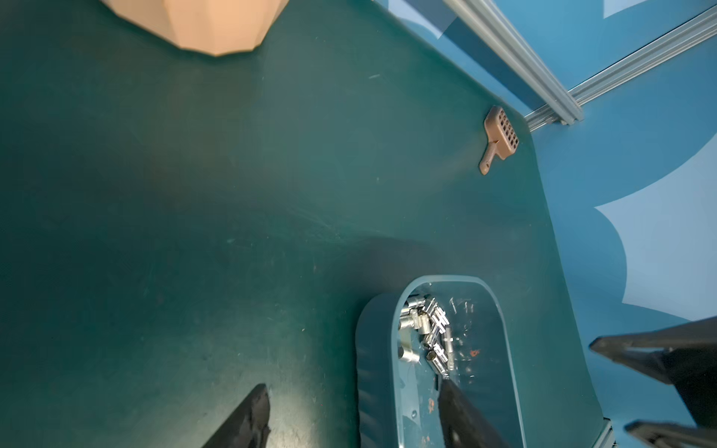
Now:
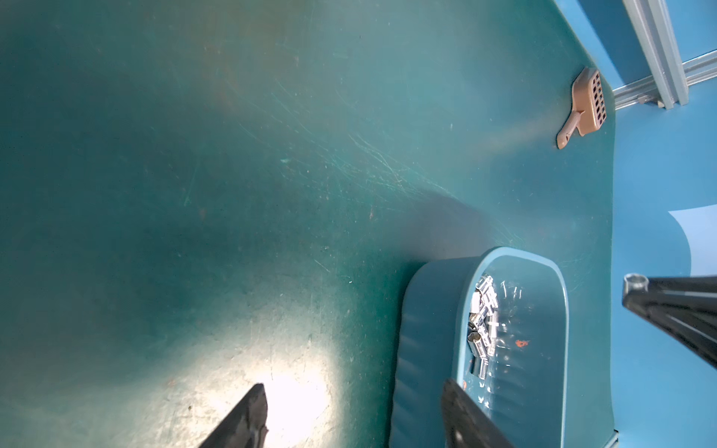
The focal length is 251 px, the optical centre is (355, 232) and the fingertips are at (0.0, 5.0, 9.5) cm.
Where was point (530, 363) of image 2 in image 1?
[484, 370]
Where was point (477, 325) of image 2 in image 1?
[431, 344]
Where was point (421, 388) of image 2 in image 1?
[376, 413]
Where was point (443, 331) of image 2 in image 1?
[384, 360]
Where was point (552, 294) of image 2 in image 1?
[488, 303]
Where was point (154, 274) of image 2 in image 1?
[120, 359]
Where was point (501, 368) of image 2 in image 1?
[465, 379]
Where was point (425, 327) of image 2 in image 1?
[373, 358]
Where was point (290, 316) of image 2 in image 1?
[249, 371]
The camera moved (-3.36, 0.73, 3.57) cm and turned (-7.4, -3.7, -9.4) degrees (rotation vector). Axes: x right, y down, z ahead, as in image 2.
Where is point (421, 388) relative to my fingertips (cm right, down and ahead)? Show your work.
Same point in image 1: (376, 413)
Lens distortion: small
Without the rotation = (376, 413) rotated by (7.4, 3.7, 9.4) degrees = (365, 370)
Shift in x = 365 - 421 = -56 px
Pixels from centre = 365 - 355 = 10 px
Depth = (focal length · move right - pixels from centre · move ahead) / shift = (251 · (-3.36) - 10 · 3.57) / (-56) = (-843.36 - 35.7) / (-56) = -879.06 / (-56) = 15.7 cm
Right of the camera ≈ 4.2 cm
Down from the camera ≈ 9.1 cm
Offset = (right, down, depth) - fingertips = (4.2, 9.1, 15.7) - (0.0, 5.0, 9.5) = (4.2, 4.1, 6.2) cm
Would the fingertips close on that exact spot? no
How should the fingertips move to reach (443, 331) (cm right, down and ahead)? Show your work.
Same point in image 1: (384, 360)
Lens distortion: small
Without the rotation = (384, 360) rotated by (7.4, 3.7, 9.4) degrees = (381, 326)
Shift in x = 381 - 443 = -62 px
Pixels from centre = 381 - 355 = 26 px
Depth = (focal length · move right - pixels from centre · move ahead) / shift = (251 · (-3.36) - 26 · 3.57) / (-62) = (-843.36 - 92.82) / (-62) = -936.18 / (-62) = 15.1 cm
Right of the camera ≈ 5.3 cm
Down from the camera ≈ 5.6 cm
Offset = (right, down, depth) - fingertips = (5.3, 5.6, 15.1) - (0.0, 5.0, 9.5) = (5.3, 0.6, 5.6) cm
Would the fingertips close on that exact spot? no
